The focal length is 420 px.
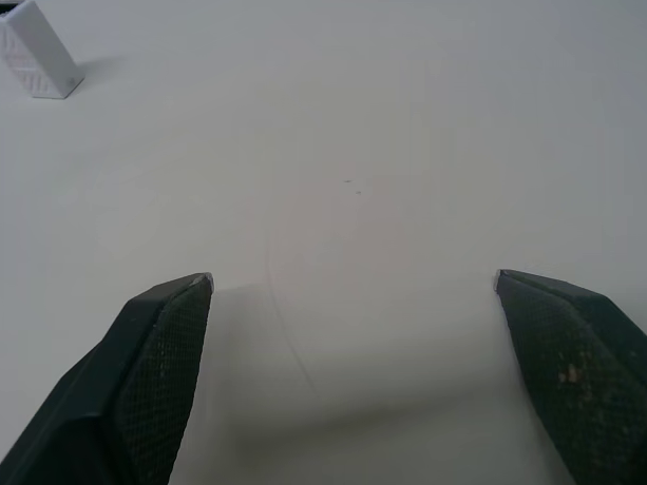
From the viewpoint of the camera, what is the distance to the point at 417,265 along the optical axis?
0.354ft

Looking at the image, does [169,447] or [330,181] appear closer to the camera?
[169,447]

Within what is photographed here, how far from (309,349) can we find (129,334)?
4.4cm

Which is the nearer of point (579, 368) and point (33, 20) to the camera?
point (579, 368)

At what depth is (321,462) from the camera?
0.085m

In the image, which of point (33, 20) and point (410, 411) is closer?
point (410, 411)

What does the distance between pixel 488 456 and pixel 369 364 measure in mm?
30

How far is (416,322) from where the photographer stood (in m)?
0.099

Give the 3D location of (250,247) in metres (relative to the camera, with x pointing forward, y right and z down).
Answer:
(0.118, -0.021, 0.001)

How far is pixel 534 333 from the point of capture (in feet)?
0.267

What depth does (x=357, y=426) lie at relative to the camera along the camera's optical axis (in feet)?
0.292

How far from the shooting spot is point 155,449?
66 millimetres

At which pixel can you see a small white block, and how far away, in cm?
(33, 62), 17.0 cm

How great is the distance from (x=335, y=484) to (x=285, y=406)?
0.062ft

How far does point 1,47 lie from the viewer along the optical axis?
167 mm

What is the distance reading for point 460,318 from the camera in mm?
99

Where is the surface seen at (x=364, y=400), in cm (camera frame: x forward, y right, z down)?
(9.2, 0.9, 3.5)
